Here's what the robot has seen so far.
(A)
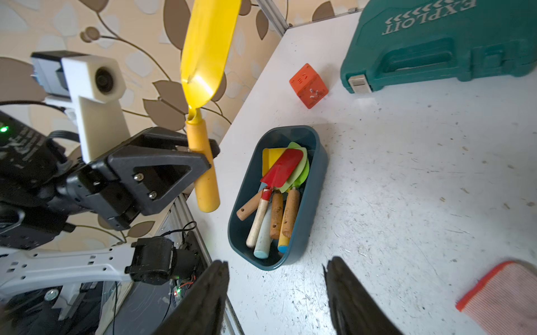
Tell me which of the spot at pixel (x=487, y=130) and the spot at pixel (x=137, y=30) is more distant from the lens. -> The spot at pixel (x=137, y=30) is the farther one.
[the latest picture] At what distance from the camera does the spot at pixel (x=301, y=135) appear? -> I'd estimate 36.9 centimeters.
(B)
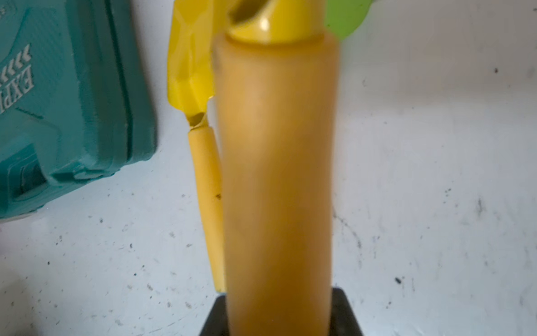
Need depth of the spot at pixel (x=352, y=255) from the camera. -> Around 18.4 centimeters.
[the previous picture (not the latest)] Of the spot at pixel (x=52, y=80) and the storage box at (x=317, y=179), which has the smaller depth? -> The spot at pixel (x=52, y=80), it seems.
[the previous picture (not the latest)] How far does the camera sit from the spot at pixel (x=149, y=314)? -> Roughly 54.0 centimeters from the viewpoint.
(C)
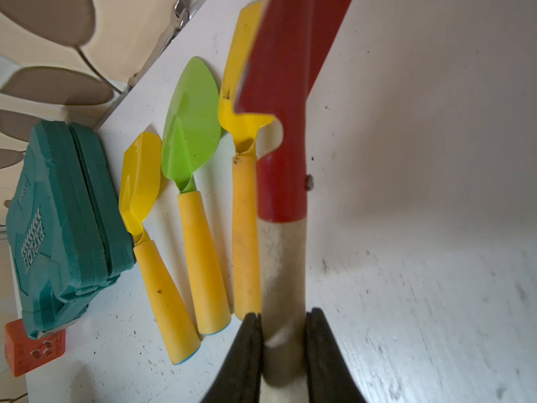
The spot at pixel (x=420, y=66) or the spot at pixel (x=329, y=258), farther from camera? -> Farther: the spot at pixel (x=329, y=258)
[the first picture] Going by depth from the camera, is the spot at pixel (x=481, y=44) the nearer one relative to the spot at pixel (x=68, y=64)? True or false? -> false
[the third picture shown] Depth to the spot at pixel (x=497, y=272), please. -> The depth is 9.7 centimeters.
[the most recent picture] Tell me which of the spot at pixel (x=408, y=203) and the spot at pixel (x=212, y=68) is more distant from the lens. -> I think the spot at pixel (x=212, y=68).
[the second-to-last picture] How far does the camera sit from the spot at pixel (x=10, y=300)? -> The depth is 37.7 centimeters.
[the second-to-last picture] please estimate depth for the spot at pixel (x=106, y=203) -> Close to 28.8 centimeters.
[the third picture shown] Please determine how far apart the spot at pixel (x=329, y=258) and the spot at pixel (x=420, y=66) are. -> Straight line: 10.8 centimeters.
